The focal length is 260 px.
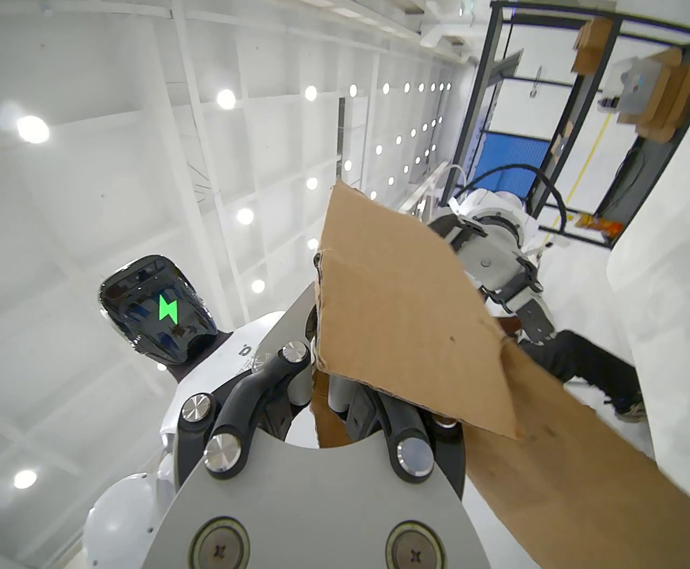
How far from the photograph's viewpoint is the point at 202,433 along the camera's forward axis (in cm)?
7.2

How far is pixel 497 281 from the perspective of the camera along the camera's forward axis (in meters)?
0.245

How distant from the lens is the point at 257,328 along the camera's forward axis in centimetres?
44.8

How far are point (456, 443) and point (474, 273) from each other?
229 millimetres

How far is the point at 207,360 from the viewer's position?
0.432 meters

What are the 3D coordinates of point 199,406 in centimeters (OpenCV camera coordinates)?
(-3.5, 3.6, 7.6)

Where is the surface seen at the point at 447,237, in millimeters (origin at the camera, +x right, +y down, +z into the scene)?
(121, -44, 239)

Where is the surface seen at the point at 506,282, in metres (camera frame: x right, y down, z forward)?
(0.183, -0.001, 0.240)

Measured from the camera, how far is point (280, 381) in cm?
8.4

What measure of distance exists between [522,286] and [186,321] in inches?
21.26

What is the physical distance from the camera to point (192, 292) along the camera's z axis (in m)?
0.536

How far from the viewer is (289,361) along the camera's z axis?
0.088 metres

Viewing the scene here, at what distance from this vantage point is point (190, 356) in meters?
0.504

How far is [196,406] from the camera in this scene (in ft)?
0.249
